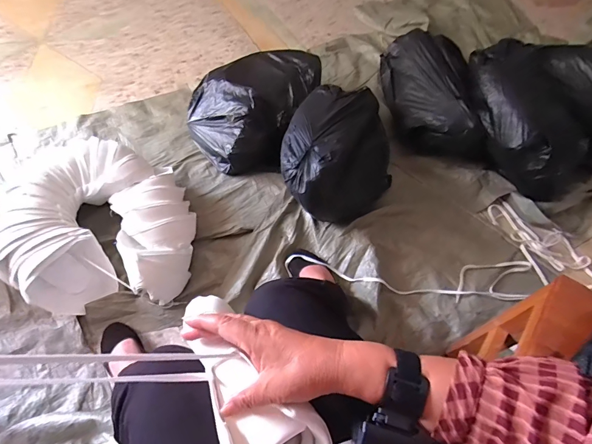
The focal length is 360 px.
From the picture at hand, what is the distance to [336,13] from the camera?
1735 millimetres

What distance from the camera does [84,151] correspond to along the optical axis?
972mm

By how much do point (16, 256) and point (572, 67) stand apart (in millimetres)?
1628

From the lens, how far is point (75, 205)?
0.954 metres

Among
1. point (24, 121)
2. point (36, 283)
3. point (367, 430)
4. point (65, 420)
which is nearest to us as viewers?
point (367, 430)

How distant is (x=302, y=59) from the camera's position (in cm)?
117.6

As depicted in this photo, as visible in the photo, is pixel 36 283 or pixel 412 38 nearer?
pixel 36 283

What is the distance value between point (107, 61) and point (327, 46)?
0.924m

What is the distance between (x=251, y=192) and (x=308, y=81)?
0.401 metres

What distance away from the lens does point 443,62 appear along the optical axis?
1211mm

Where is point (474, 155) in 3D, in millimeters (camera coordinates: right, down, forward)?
(548, -205, 1123)

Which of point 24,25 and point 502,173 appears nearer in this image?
point 502,173

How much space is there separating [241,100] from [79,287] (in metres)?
0.683

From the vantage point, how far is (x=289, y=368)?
33.3cm

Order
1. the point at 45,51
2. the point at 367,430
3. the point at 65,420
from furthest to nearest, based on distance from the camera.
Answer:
the point at 45,51, the point at 65,420, the point at 367,430

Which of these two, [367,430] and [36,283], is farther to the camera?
[36,283]

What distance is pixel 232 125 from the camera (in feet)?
3.567

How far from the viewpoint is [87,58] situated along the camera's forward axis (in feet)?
4.853

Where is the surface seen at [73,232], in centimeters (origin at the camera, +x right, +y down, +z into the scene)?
(-56.0, 2.5, 88.6)

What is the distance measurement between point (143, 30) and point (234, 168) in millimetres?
993

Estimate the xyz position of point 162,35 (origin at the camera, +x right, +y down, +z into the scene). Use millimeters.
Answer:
(-599, -833, 1586)

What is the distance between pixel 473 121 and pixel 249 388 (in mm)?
1027

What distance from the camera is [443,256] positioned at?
1.021 m
